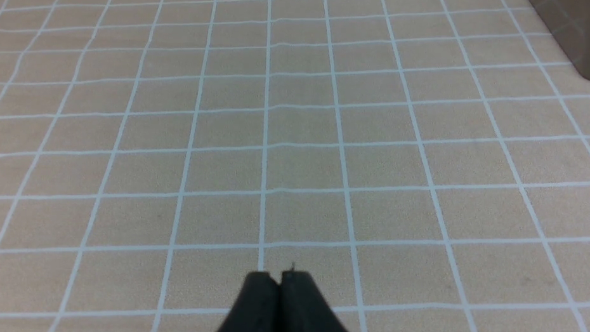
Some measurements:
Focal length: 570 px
Estimate depth: the surface at (116, 314). Use a full sentence.
The camera depth at the surface at (116, 314) is 0.260 m.
Estimate depth: the surface at (263, 167). Use a full sentence.
The camera depth at the surface at (263, 167) is 0.333 m.
Estimate depth: the surface at (436, 287). Use a full sentence.
The camera depth at the surface at (436, 287) is 0.272 m.
Estimate depth: the surface at (39, 7). Use a full sentence.
The camera depth at the surface at (39, 7) is 0.480 m.
Estimate depth: the surface at (247, 98). Use a full sentence.
The camera depth at the surface at (247, 98) is 0.384 m.
